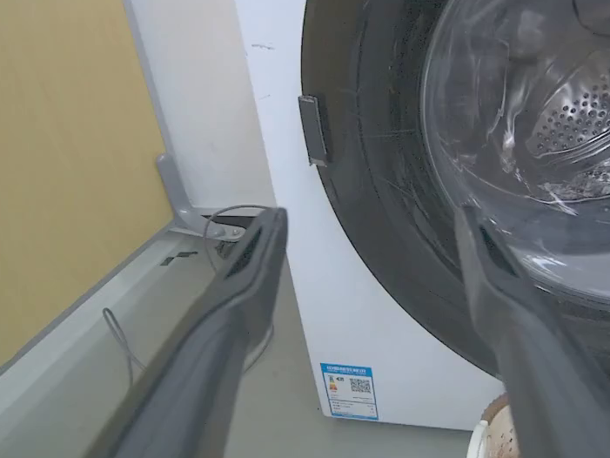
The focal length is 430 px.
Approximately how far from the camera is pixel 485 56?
34.4 cm

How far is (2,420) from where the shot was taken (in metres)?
0.83

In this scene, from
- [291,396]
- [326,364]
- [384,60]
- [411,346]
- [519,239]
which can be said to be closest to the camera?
[384,60]

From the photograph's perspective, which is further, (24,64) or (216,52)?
(216,52)

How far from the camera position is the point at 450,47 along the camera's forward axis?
1.116 feet

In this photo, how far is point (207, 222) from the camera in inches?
46.73

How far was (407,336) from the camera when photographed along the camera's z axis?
1.649 ft

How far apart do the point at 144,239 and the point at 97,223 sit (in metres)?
0.14

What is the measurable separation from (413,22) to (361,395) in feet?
1.56

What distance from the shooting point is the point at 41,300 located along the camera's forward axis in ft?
2.88

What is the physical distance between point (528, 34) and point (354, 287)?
31.3 cm

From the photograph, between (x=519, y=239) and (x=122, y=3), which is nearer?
(x=519, y=239)

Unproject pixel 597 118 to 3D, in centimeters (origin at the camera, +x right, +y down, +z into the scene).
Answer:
(26.9, -10.1, 34.7)

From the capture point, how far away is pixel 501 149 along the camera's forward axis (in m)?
0.39

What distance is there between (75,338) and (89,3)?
67.4 centimetres

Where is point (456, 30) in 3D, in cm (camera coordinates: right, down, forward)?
(12.5, -16.7, 33.0)

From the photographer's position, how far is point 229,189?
117.0cm

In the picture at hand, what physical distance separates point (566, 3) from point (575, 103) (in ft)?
0.29

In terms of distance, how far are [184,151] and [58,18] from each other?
0.40 m

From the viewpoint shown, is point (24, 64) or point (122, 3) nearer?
point (24, 64)

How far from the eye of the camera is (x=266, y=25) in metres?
0.36

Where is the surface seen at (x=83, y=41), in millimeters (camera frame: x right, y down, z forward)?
(-432, -370, 884)

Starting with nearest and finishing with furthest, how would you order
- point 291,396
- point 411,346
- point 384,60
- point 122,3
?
1. point 384,60
2. point 411,346
3. point 291,396
4. point 122,3
